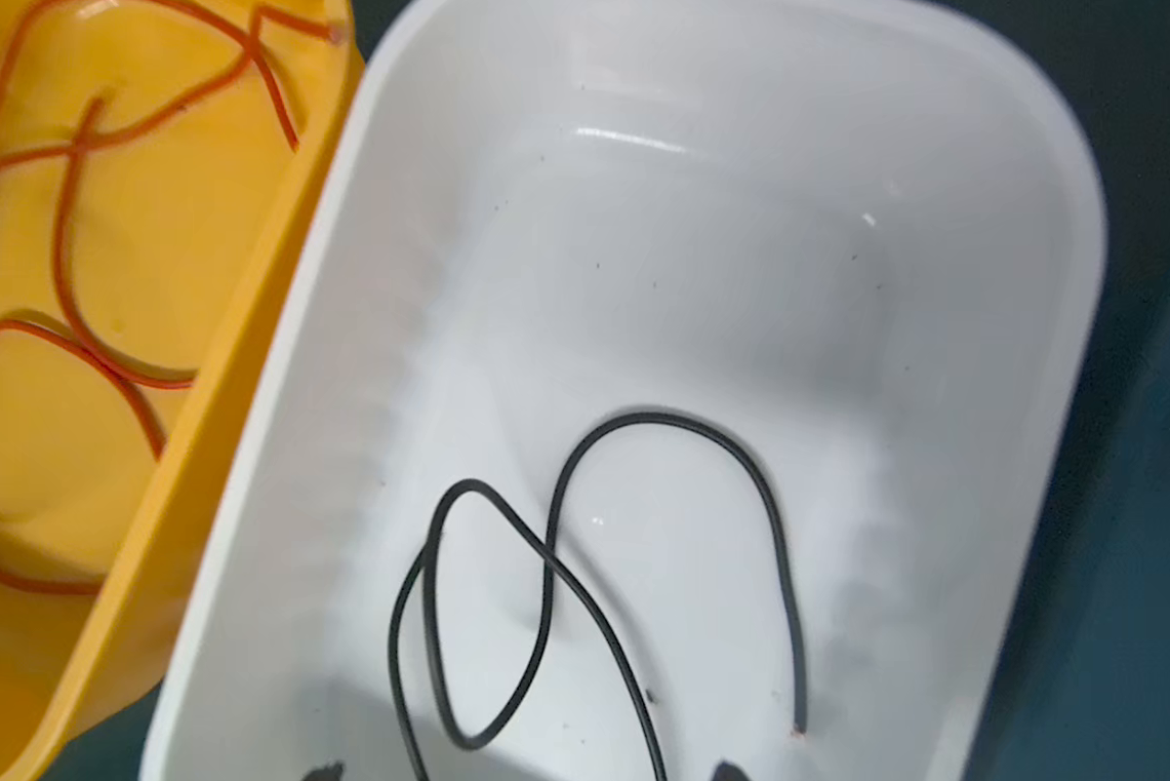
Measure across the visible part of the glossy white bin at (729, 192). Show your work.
Actual span ≈ 16.3 cm
Edges: (254, 412), (1001, 641)
Span in the image = sqrt((1001 - 254)^2 + (641 - 412)^2) = 781 px
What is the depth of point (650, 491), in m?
0.207
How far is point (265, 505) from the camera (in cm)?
16.8
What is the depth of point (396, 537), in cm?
21.5
